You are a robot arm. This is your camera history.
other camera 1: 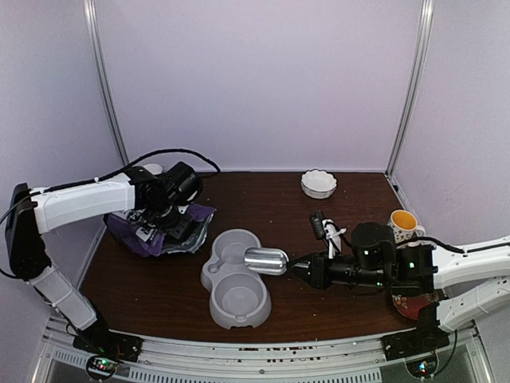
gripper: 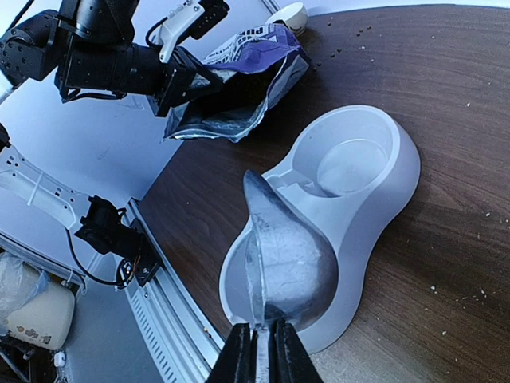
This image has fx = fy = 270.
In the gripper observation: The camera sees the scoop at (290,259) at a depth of 95 millimeters.
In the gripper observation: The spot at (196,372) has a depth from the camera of 295 millimeters.
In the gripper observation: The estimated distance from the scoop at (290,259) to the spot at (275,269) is 7 millimeters.
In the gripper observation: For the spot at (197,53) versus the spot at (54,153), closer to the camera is the spot at (54,153).
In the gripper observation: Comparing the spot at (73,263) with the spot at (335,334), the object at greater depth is the spot at (73,263).
